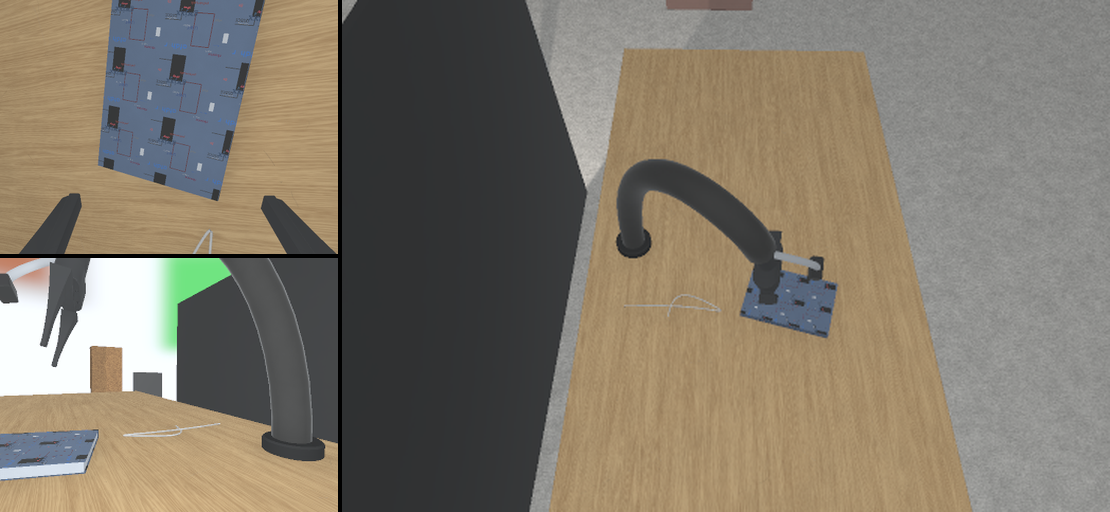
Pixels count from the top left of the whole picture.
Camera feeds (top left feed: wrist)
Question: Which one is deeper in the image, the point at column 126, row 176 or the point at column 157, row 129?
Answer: The point at column 126, row 176

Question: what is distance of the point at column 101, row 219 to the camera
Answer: Approx. 31.3 cm

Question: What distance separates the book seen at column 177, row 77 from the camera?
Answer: Approx. 22.7 cm

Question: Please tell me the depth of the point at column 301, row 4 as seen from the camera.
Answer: Approx. 20.3 cm

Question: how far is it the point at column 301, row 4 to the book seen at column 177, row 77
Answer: Approx. 12.3 cm

